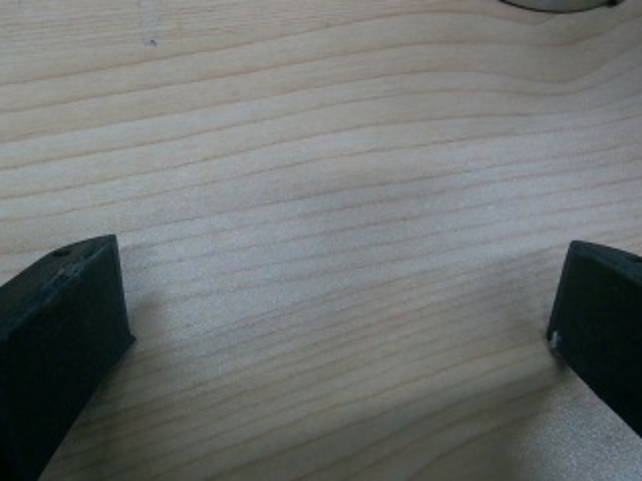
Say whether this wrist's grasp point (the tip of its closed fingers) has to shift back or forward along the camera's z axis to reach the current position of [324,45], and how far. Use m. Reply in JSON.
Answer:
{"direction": "forward", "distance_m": 0.022}

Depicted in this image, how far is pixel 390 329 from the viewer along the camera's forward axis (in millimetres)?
100

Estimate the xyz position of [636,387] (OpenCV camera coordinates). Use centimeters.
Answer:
(5.0, 2.3, 7.1)

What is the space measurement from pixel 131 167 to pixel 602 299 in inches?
4.32

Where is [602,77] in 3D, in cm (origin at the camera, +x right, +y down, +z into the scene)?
(8.5, -4.9, 13.5)

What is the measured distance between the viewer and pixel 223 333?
0.319 ft

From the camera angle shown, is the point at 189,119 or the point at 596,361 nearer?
the point at 596,361

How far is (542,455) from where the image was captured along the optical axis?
9.0cm

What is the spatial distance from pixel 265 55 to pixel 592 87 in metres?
0.10

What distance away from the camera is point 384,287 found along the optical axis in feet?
0.34

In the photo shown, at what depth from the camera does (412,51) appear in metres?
0.14

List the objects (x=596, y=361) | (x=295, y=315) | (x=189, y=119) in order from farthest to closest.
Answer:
(x=189, y=119)
(x=295, y=315)
(x=596, y=361)

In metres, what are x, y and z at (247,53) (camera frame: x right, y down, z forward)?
(-0.023, -0.058, 0.133)

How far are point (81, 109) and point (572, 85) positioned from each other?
5.69 inches

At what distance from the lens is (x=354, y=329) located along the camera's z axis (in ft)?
0.33

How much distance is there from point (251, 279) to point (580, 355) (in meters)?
0.07

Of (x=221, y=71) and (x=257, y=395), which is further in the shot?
(x=221, y=71)

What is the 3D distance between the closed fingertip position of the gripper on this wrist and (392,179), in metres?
0.03

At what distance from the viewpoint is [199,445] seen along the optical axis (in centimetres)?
8.7

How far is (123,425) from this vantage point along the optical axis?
3.47 inches

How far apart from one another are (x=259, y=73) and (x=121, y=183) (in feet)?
0.17

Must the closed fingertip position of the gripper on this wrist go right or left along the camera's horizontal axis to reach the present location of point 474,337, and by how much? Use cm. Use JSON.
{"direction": "right", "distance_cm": 3.1}

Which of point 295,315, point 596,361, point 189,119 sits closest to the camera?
point 596,361

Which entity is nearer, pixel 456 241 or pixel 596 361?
pixel 596 361

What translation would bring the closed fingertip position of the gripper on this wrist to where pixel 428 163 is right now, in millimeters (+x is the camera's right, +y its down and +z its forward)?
(26, -28, 5)

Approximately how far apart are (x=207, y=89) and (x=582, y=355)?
0.371 feet

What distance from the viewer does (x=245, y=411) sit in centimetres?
9.1
